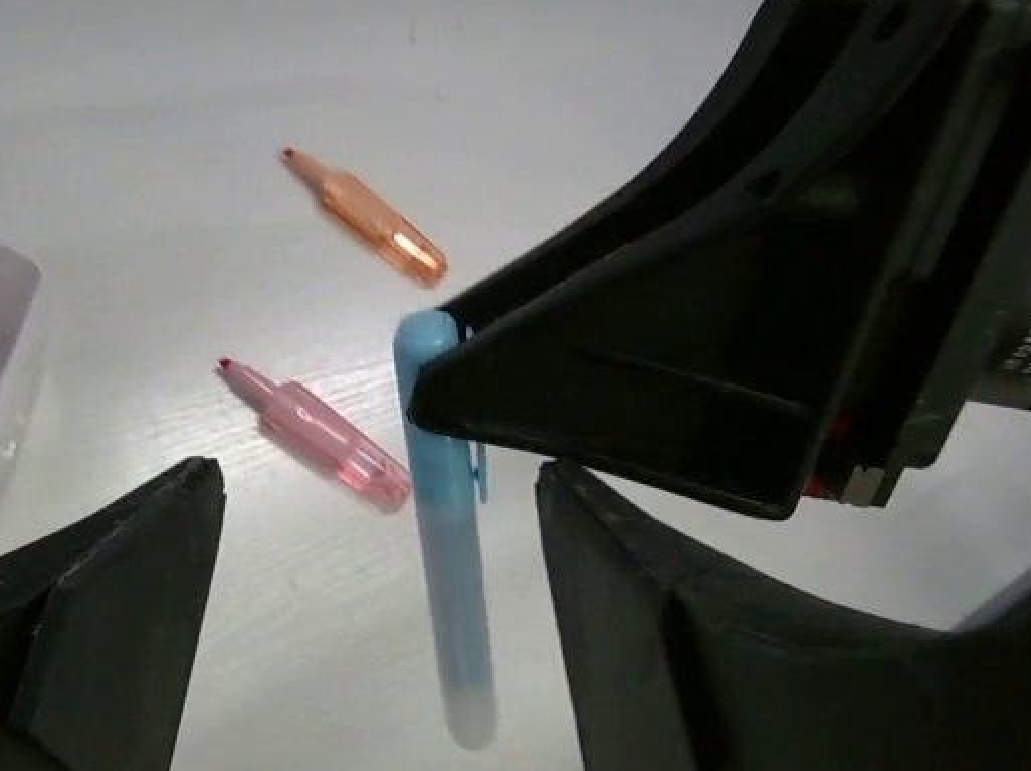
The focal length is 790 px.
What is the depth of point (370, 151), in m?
0.490
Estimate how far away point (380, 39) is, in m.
0.532
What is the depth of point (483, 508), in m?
0.422
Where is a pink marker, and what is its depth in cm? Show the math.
Location: (296, 416)
Opposite edges: (225, 360), (402, 501)
Size in the image = √((402 - 225)² + (501 - 360)²) = 226 px
Real size ≈ 11.5 cm
Distance from the camera = focal length × real size / size in the image = 790 × 11.5 / 226 = 40.2 cm
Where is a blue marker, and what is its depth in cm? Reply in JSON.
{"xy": [445, 476], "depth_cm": 17.7}
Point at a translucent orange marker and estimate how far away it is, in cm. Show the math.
Location: (368, 215)
Opposite edges: (288, 148), (441, 278)
Size in the image = √((441 - 288)² + (278 - 148)²) = 201 px
Real size ≈ 11.8 cm
Distance from the camera = focal length × real size / size in the image = 790 × 11.8 / 201 = 46.4 cm
